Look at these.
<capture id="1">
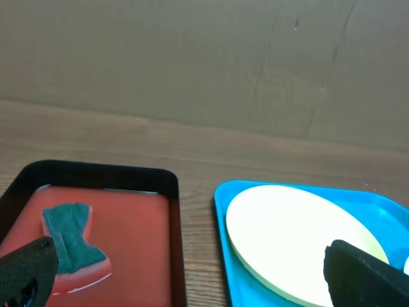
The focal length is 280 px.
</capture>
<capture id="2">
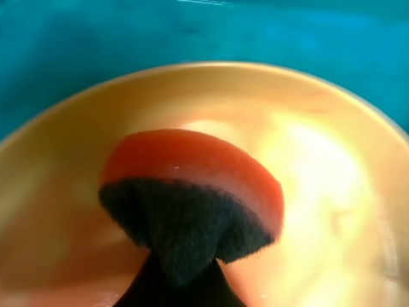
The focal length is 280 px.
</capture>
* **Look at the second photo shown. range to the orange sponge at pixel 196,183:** 9.0cm
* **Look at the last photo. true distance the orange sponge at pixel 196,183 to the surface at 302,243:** 5.6cm
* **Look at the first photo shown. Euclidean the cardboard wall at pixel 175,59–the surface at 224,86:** 11.4cm
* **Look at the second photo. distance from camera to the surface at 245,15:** 10.0cm
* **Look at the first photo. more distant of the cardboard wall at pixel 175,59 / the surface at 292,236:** The cardboard wall at pixel 175,59
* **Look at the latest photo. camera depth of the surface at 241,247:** 9.8cm
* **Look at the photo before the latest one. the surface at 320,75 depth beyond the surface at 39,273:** 49.7cm
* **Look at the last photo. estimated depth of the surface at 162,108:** 9.5cm
